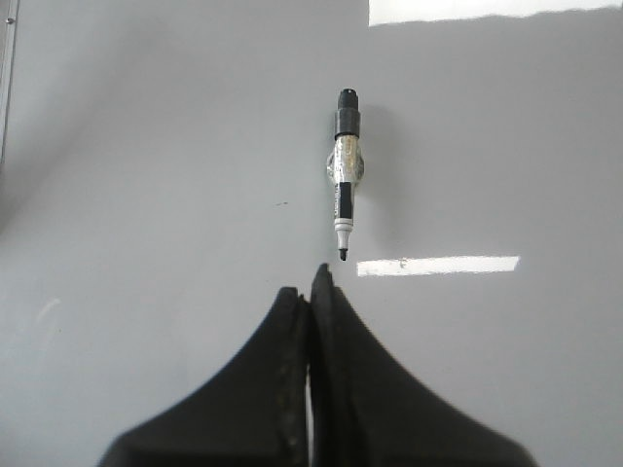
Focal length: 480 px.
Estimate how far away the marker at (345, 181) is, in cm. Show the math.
Real size: about 13.5 cm
Edge pixels: (345, 89), (345, 260)
Apparent size = 260 - 89 = 171 px
Distance from the camera = focal length * real size / apparent size = 480 * 13.5 / 171 = 37.9 cm
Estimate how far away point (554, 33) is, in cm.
40.5
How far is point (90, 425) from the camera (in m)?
0.353
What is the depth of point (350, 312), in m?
0.109
